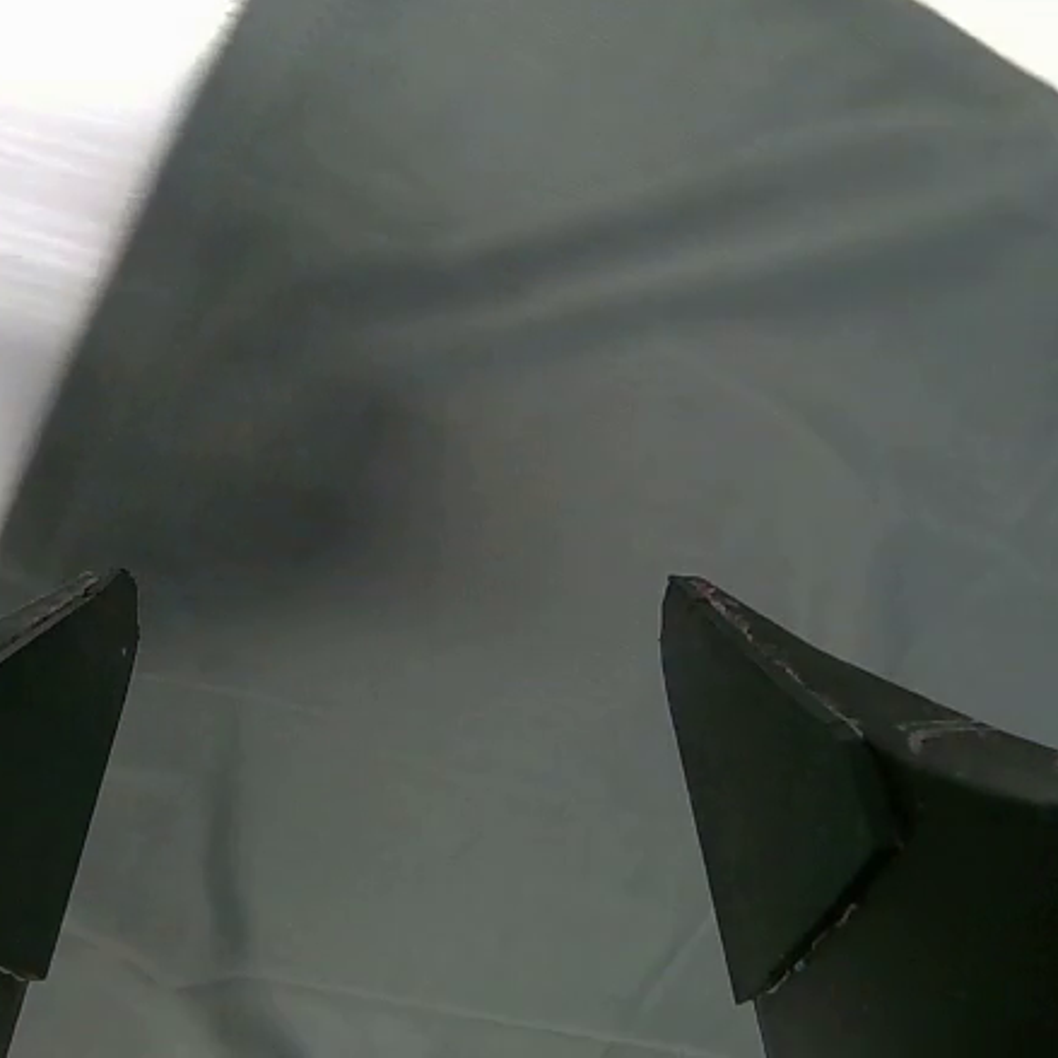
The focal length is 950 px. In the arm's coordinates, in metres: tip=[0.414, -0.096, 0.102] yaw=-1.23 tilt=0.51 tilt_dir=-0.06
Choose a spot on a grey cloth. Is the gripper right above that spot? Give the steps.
Grey cloth: pixel (586, 251)
Spot straight below the gripper: (330, 412)
Error right in the picture ≈ 0.061 m
Error up in the picture ≈ 0.037 m
Picture right, in the arm's axes = (cos(yaw), sin(yaw)) = (cos(-1.23), sin(-1.23)) = (0.334, -0.942)
Picture up, in the arm's axes = (-sin(yaw), cos(yaw)) = (0.942, 0.334)
Move = error right · picture right + error up · picture up = 0.061 · (0.334, -0.942) + 0.037 · (0.942, 0.334) = (0.055, -0.045) m
New position = tip + move = (0.414, -0.096) + (0.055, -0.045) = (0.469, -0.141) m
Distance to move = √(0.055² + (-0.045)²) = 0.071 m
Lined up (within 0.02 m)? 0.071 ≥ 0.02, so no
